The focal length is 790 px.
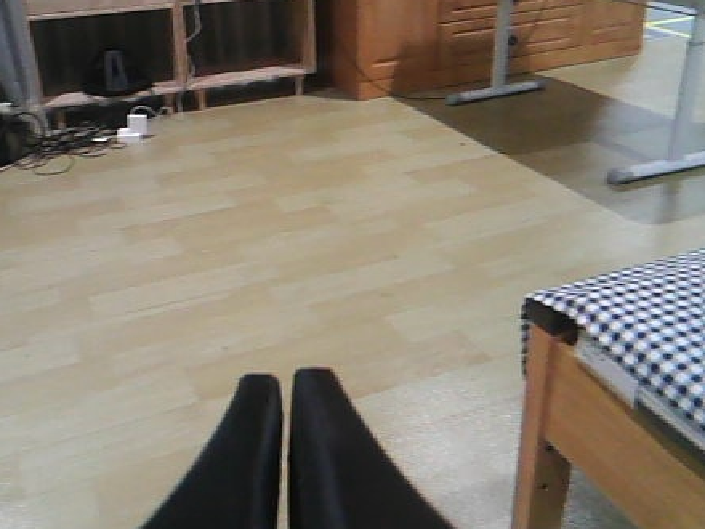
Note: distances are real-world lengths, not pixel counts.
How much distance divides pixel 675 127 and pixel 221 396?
1782 mm

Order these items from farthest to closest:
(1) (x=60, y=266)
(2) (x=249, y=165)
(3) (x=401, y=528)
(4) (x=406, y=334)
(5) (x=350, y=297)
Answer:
1. (2) (x=249, y=165)
2. (1) (x=60, y=266)
3. (5) (x=350, y=297)
4. (4) (x=406, y=334)
5. (3) (x=401, y=528)

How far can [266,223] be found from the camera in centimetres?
232.2

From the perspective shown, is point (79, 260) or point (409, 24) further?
point (409, 24)

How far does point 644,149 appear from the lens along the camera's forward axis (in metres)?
2.845

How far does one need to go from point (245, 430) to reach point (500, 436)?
4.822 feet

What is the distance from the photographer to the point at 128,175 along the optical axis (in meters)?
2.668

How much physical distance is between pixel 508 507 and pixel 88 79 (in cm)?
248.5

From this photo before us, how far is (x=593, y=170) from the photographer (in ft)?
8.787

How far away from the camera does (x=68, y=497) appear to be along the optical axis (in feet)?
4.419

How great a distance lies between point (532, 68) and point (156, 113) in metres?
1.726

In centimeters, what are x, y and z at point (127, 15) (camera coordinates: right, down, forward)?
(-89.8, -99.8, 306.5)

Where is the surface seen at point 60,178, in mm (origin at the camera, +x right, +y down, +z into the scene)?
(-1005, -293, 2641)

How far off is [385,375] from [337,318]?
9.72 inches

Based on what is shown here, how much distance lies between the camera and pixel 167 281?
201.3 cm

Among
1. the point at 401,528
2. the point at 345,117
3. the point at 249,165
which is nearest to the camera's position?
the point at 401,528

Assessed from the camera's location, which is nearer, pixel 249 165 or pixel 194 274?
pixel 194 274

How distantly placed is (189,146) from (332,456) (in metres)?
2.924

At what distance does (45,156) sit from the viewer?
9.311 feet

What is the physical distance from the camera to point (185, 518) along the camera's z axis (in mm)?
78

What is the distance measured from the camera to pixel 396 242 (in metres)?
2.205

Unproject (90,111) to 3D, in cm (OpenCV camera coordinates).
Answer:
(-107.0, -62.6, 314.0)

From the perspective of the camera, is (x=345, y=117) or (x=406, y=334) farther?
(x=345, y=117)
